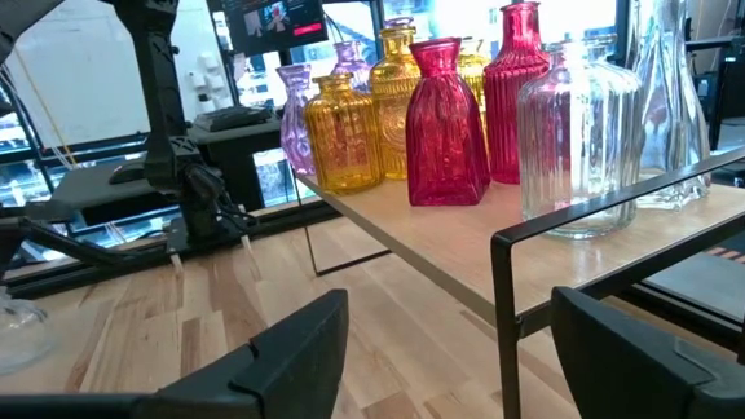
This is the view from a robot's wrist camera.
up/down move to align with the yellow vase @ (342, 109) (tool frame) ... 3.1 centimetres up
TCP approach offset of the yellow vase @ (342, 109) ... 26.0 centimetres
claw tip to the red vase @ (448, 173) distance ... 19.5 centimetres
